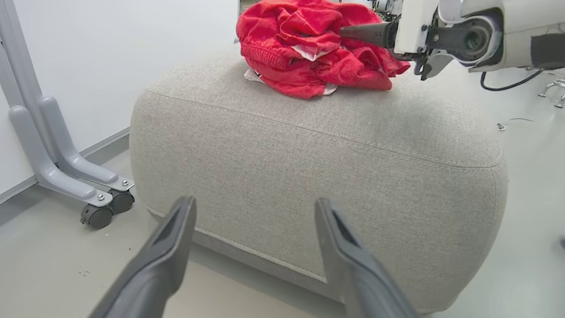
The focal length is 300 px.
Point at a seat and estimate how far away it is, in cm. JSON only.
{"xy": [319, 164], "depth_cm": 35.9}
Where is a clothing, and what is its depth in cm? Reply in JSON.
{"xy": [313, 42], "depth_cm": 36.0}
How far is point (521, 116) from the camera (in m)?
1.345
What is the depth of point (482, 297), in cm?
55.8
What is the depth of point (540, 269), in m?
0.618
